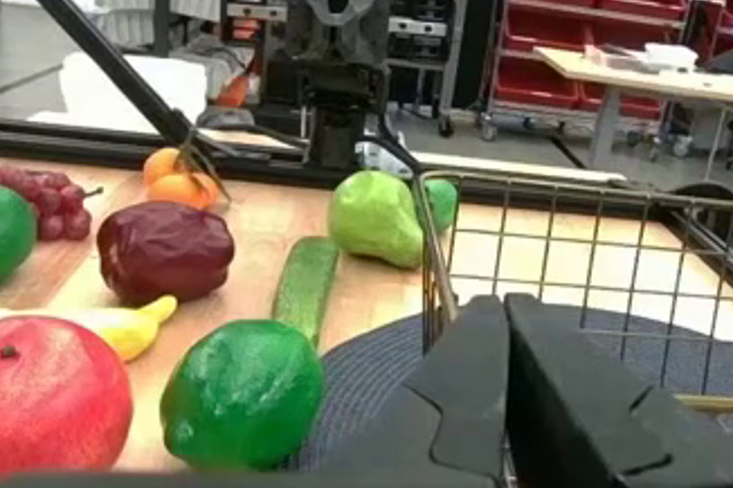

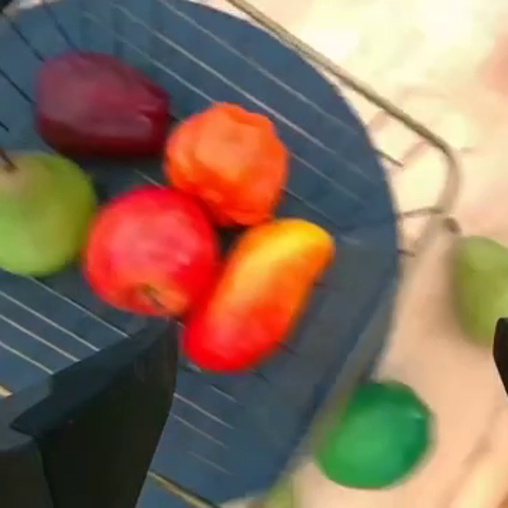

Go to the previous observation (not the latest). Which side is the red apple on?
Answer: left
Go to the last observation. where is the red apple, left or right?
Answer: left
